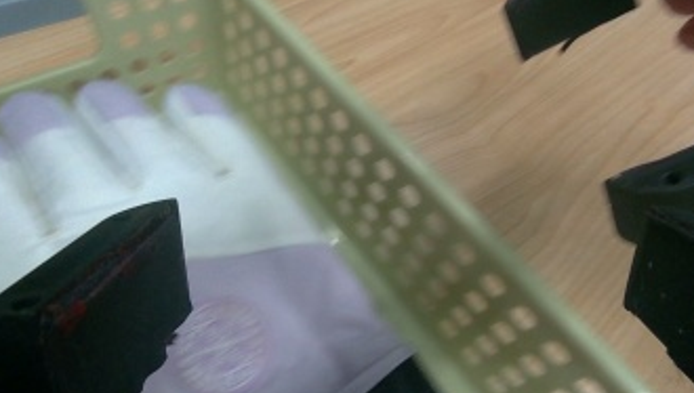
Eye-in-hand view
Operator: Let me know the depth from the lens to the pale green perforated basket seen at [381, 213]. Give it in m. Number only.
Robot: 0.199
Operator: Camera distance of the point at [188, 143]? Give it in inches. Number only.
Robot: 7.0
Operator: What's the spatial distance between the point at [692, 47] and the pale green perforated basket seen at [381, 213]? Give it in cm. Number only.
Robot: 13.2
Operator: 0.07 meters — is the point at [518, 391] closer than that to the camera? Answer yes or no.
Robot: no
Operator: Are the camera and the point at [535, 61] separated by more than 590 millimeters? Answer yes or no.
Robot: no
